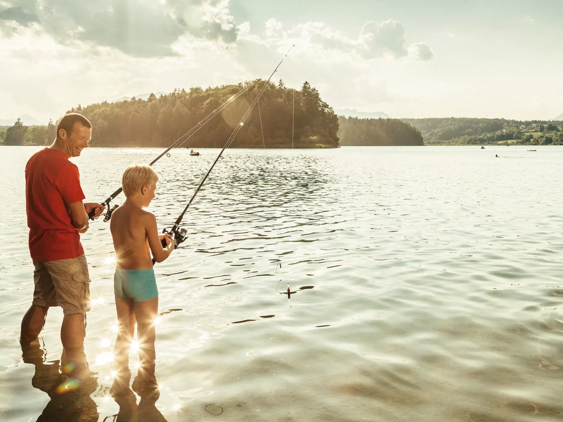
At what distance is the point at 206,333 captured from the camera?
7.22 metres

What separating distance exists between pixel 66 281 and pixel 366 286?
6259 millimetres

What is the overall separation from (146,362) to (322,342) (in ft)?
8.74

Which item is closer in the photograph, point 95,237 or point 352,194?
point 95,237

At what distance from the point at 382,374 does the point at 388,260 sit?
654cm

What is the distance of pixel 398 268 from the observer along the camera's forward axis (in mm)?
11340

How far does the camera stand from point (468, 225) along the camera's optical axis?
1762 centimetres

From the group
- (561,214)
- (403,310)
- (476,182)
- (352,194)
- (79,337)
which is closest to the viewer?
(79,337)

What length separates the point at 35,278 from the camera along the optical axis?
19.0 ft

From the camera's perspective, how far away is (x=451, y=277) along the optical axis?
10.5m

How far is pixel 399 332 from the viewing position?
7.31m

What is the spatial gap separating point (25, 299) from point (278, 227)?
992 centimetres

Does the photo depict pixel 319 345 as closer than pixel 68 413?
No

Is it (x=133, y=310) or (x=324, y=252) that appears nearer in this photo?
(x=133, y=310)

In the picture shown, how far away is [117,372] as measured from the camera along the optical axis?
18.2 ft

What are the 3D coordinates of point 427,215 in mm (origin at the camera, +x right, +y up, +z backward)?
(6561, -189, -20321)

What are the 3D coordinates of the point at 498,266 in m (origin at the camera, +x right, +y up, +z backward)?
(5.49, -1.41, -11.39)

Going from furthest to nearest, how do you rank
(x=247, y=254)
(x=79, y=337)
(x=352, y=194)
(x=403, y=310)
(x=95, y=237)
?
(x=352, y=194), (x=95, y=237), (x=247, y=254), (x=403, y=310), (x=79, y=337)

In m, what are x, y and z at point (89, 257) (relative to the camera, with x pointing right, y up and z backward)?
(-5.31, -1.28, -12.47)

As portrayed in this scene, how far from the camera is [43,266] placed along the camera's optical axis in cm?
567

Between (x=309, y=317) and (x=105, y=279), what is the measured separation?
16.3 feet

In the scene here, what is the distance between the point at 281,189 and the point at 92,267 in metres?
22.0

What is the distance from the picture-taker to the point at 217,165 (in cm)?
6630
